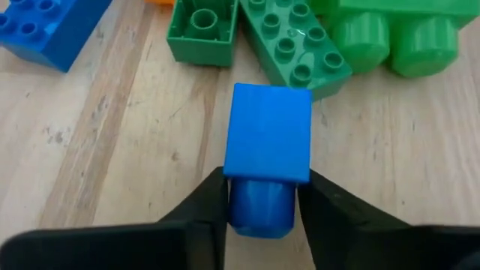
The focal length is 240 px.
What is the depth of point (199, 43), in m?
0.117
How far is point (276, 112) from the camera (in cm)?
9.8
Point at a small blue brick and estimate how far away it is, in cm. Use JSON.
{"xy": [47, 26], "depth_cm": 12.4}
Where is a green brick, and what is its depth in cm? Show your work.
Pixel: (301, 59)
Opposite edges: (261, 64), (319, 25)
Span in the image = √((319 − 261)² + (64 − 25)²) = 70 px
Physical span ≈ 3.4 cm
Distance = focal length × physical span ÷ span in the image = 240 × 3.4 ÷ 70 = 11.7 cm
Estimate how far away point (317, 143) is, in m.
0.124
